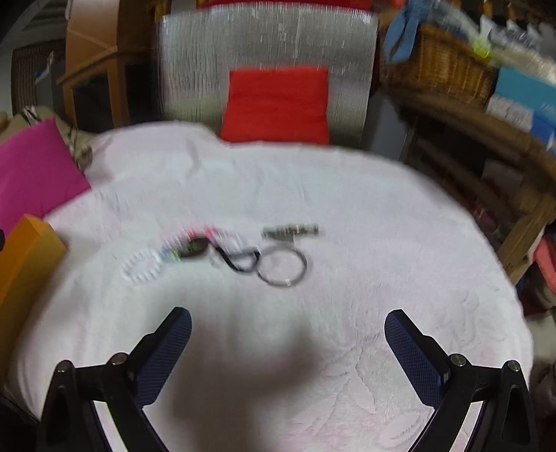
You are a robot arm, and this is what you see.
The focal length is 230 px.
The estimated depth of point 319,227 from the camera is 35.1 cm.
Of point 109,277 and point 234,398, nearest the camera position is point 234,398.
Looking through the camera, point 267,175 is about 49.4 cm away.
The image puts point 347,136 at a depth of 99.0 cm.
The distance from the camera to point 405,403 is 15.0 cm.
